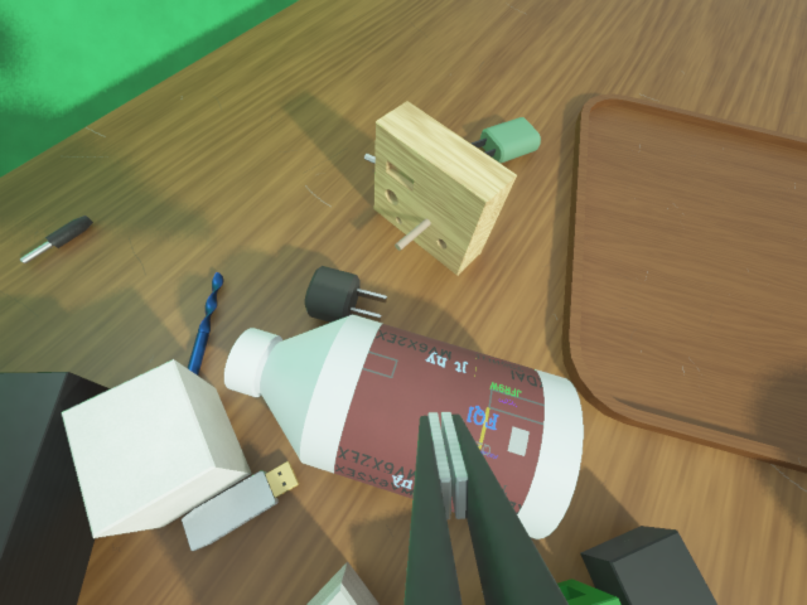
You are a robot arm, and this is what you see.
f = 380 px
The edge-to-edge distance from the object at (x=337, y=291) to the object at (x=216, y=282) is 5.5 cm.
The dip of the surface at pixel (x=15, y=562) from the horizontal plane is 90 deg.
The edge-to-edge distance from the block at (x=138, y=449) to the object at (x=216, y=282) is 0.5 cm.
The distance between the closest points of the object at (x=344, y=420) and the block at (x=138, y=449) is 1.2 cm.
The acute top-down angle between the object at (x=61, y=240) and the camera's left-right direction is 52 deg.
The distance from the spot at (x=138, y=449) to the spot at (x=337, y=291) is 11.1 cm.
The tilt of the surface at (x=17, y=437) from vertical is 90 deg.
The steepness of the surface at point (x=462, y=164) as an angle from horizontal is 0 deg.
